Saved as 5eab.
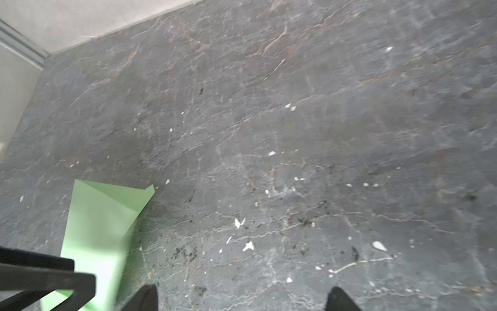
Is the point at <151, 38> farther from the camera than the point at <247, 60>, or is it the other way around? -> point at <151, 38>
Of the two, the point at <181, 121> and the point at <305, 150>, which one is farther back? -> point at <181, 121>
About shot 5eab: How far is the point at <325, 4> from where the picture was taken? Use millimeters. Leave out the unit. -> 310
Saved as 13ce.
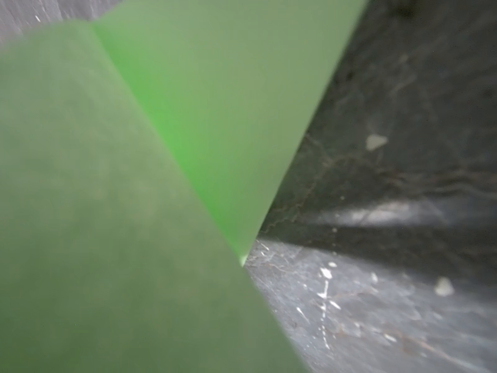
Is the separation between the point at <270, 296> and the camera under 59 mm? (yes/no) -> no
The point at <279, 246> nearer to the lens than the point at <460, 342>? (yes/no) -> no
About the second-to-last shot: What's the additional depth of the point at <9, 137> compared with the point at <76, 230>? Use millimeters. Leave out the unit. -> 329
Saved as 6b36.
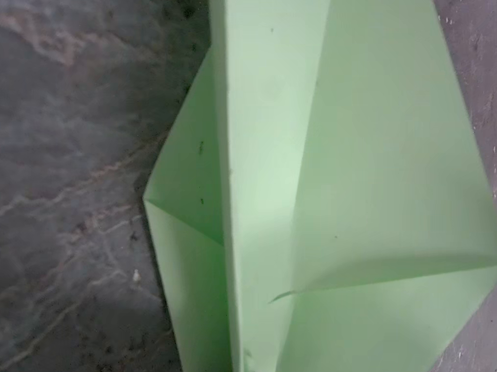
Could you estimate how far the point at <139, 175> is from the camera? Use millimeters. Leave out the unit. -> 70
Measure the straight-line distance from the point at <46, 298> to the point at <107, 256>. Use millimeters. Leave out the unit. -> 13
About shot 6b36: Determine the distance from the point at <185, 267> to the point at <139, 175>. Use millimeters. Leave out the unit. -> 23
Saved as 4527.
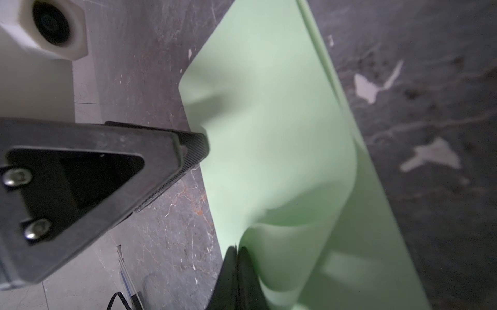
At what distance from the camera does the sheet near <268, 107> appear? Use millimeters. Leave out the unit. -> 79
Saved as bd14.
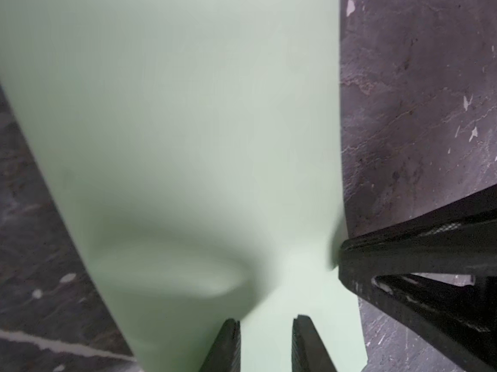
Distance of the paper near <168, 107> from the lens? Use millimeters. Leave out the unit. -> 82
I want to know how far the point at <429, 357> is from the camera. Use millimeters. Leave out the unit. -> 206
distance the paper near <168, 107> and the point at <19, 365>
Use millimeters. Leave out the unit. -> 75
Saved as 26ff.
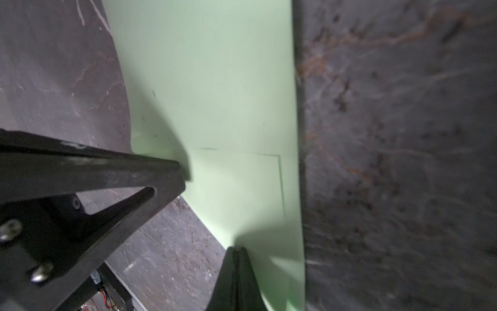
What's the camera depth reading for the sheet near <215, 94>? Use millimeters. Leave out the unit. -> 71
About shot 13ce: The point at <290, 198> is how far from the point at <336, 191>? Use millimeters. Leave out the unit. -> 18
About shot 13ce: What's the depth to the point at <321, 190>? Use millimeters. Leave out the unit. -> 72
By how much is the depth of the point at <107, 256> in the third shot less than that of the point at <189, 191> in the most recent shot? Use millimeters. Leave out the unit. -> 36
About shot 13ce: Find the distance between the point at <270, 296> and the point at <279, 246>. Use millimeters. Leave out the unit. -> 57
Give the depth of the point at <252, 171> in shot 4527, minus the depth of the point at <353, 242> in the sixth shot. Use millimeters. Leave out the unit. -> 30
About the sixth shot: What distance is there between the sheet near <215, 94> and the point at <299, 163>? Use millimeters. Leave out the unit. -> 42
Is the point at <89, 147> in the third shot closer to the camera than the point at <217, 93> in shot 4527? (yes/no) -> yes
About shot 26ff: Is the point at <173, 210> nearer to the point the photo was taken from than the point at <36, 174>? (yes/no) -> no
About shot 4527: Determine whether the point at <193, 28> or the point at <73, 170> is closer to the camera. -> point at <73, 170>
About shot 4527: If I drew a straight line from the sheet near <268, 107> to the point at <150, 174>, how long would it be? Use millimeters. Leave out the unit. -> 58
